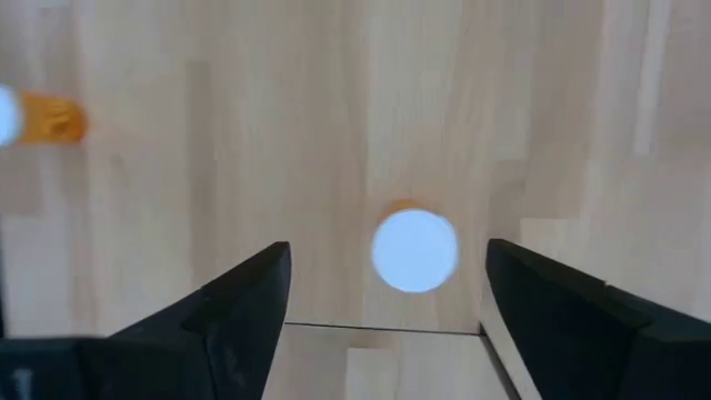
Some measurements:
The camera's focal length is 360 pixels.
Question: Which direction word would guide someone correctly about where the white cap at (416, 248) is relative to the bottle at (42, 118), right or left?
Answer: right

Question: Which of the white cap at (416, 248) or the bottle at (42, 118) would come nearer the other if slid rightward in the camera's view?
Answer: the bottle

